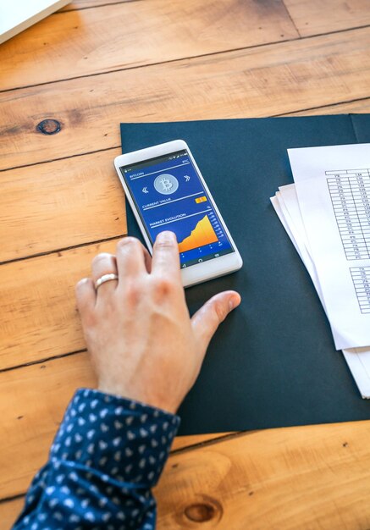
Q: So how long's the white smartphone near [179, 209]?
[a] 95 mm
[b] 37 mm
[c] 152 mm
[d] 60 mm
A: c
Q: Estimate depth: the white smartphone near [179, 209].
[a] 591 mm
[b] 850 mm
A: b
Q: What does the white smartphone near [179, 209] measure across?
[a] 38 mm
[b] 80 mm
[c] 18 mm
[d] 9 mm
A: b
